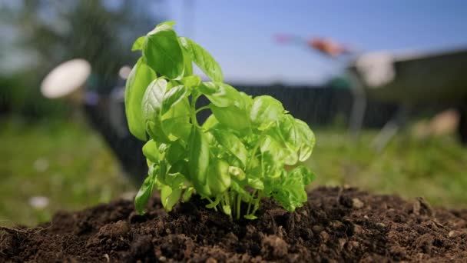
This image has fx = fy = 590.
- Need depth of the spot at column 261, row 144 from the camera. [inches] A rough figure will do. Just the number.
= 24
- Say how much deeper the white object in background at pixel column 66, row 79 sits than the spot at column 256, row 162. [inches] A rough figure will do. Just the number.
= 27
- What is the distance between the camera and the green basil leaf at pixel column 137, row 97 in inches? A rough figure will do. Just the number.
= 23
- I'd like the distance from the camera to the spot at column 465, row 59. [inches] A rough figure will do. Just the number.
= 61
